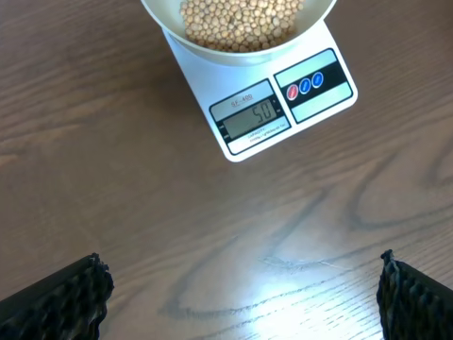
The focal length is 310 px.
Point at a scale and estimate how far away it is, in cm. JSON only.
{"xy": [267, 99], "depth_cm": 31.0}
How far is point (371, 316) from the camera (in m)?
0.314
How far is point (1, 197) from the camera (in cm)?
31.7
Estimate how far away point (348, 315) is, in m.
0.315
